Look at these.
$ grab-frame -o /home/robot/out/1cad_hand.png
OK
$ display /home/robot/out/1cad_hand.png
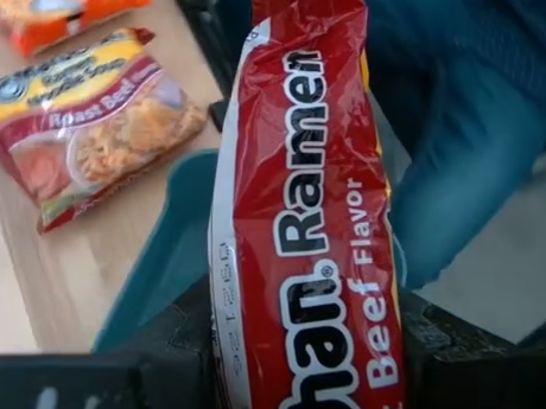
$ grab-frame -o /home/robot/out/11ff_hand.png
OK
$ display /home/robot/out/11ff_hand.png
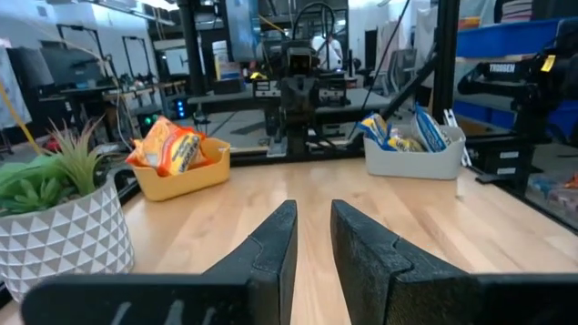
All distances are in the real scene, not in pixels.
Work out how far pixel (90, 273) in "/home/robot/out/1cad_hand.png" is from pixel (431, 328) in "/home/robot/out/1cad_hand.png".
approx. 23.4 centimeters
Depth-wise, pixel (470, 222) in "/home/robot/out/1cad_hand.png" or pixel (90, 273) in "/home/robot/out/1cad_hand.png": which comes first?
pixel (90, 273) in "/home/robot/out/1cad_hand.png"
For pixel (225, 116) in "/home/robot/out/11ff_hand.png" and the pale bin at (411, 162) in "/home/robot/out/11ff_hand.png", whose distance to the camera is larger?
pixel (225, 116) in "/home/robot/out/11ff_hand.png"
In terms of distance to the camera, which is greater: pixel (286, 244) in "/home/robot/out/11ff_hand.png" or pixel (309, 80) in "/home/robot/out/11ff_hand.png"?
pixel (309, 80) in "/home/robot/out/11ff_hand.png"
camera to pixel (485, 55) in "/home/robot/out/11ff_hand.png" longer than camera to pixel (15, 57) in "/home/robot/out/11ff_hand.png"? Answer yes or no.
no
